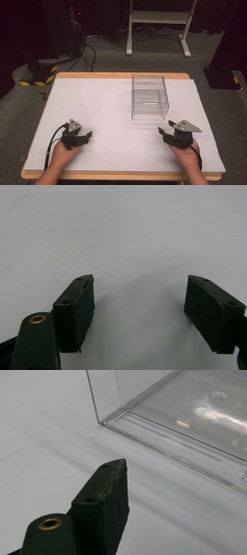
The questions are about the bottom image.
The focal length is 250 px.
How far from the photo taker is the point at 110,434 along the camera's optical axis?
0.240 m

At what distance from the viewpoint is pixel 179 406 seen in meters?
0.260

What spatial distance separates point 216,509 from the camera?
0.171 metres

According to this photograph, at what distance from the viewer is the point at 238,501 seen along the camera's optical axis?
17.3 cm

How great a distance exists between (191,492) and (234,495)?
0.109 feet

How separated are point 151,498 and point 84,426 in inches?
4.24

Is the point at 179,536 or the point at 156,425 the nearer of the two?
the point at 179,536

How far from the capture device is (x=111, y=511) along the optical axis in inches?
3.21

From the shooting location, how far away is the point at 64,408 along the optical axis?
278 millimetres

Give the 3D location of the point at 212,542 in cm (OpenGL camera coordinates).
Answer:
(5.7, -5.3, -15.4)

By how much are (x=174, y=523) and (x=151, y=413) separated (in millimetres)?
128

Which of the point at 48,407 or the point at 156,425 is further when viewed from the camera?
the point at 48,407

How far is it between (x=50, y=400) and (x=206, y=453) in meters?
0.179

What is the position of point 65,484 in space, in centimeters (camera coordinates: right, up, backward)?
(-4.3, -1.7, -20.4)

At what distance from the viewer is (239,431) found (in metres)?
0.226

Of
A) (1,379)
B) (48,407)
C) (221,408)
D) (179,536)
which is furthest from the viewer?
(1,379)

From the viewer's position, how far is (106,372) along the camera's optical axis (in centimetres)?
21.0

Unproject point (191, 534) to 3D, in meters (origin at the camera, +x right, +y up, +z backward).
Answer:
(0.045, -0.048, -0.160)

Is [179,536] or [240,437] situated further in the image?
[240,437]

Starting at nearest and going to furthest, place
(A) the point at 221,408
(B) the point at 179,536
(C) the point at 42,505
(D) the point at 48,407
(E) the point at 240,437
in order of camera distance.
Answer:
(B) the point at 179,536 → (C) the point at 42,505 → (E) the point at 240,437 → (A) the point at 221,408 → (D) the point at 48,407

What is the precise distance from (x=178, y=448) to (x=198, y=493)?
0.167ft

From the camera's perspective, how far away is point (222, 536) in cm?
15.6

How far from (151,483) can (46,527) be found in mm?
132
